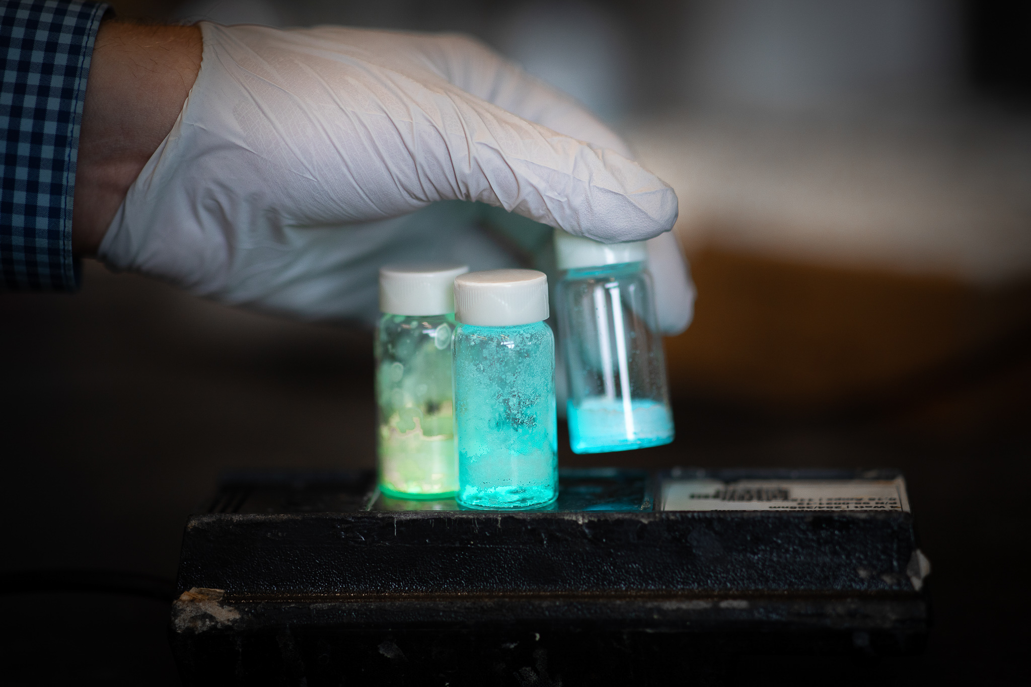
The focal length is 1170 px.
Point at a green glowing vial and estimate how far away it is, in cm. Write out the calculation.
Position in the image: (417, 380)
Endpoints: (417, 264), (417, 498)
Apparent size = 498 - 264 = 234 px
True size ≈ 6.3 cm
Depth = focal length · true size / apparent size = 1170 · 6.3 / 234 = 31.5 cm
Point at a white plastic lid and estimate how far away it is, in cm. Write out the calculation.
Position in the image: (595, 251)
Endpoints: (555, 249), (647, 253)
Apparent size = √((647 - 555)² + (253 - 249)²) = 92 px
True size ≈ 2.5 cm
Depth = focal length · true size / apparent size = 1170 · 2.5 / 92 = 31.8 cm
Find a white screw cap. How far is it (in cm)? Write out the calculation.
Position in the image: (501, 298)
Endpoints: (455, 300), (546, 296)
Apparent size = √((546 - 455)² + (300 - 296)²) = 91 px
True size ≈ 2.3 cm
Depth = focal length · true size / apparent size = 1170 · 2.3 / 91 = 29.6 cm
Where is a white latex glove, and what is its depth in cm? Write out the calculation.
Position in the image: (363, 167)
Endpoints: (132, 187), (623, 146)
Apparent size = √((623 - 132)² + (187 - 146)²) = 493 px
True size ≈ 13.8 cm
Depth = focal length · true size / apparent size = 1170 · 13.8 / 493 = 32.8 cm
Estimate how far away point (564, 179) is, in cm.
31.1
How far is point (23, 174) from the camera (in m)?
0.32
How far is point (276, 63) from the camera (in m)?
0.33
